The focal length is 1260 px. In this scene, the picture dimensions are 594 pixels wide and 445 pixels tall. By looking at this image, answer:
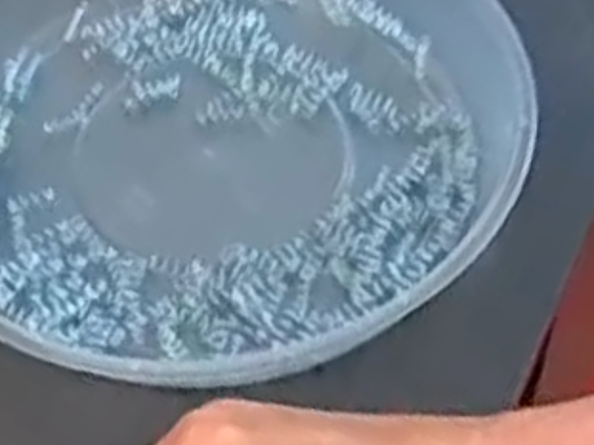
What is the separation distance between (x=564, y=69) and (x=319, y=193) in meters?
0.268

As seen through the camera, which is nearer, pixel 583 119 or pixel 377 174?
pixel 377 174

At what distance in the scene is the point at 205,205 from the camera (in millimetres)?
480

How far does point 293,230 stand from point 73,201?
8.6 centimetres

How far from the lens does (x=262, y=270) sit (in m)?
0.456

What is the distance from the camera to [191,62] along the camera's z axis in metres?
0.522

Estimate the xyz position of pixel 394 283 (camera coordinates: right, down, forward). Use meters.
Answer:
(0.034, 0.022, 0.447)

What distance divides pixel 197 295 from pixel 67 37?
14.7 centimetres

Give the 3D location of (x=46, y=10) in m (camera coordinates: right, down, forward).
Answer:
(-0.108, -0.091, 0.537)

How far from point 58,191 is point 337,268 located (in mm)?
114

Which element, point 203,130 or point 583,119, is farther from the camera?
point 583,119

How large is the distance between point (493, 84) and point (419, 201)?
0.180 ft

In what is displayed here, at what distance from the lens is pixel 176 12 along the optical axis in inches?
21.16

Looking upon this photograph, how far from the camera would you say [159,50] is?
525 millimetres

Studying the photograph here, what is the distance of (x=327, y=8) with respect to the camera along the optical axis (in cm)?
54.3

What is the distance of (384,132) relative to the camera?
1.622 ft

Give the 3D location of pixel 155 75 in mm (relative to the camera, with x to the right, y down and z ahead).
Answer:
(-59, -61, 517)

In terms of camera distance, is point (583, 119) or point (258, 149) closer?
point (258, 149)

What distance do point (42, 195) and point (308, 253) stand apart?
106 millimetres

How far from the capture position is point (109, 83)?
51.7cm

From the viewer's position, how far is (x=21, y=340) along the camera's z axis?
0.409 metres
